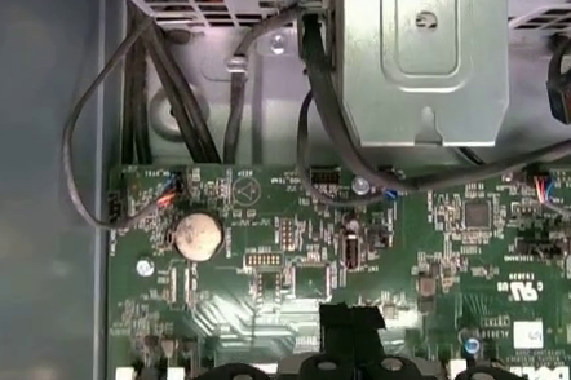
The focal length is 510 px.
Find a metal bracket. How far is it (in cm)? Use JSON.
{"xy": [423, 47], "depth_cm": 14.6}
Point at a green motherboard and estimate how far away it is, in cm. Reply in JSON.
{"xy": [477, 275], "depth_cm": 22.5}
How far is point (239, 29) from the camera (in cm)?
23.5
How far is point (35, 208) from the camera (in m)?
0.17
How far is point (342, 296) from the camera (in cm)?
22.3
